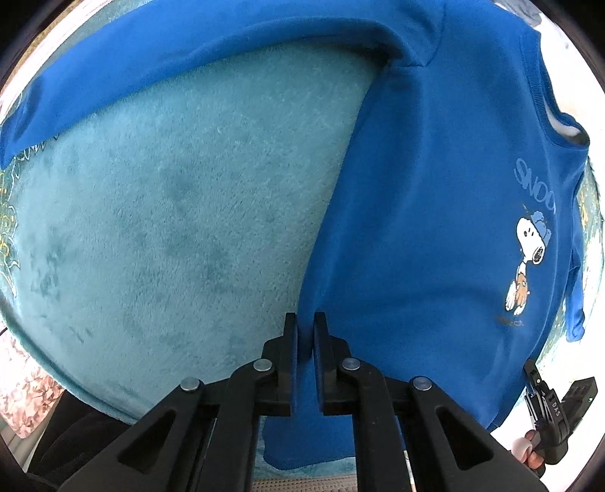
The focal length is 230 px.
Point 332,95 appears at a camera distance of 8.6 cm.
Point 386,232 appears at a camera distance of 9.7 cm.
Point 160,172 appears at a camera distance of 8.4 cm.
Point 409,164 appears at a camera distance of 8.9 cm.
Point 110,221 appears at a camera distance of 8.4 cm.
Point 353,183 appears at a camera distance of 9.4 cm.
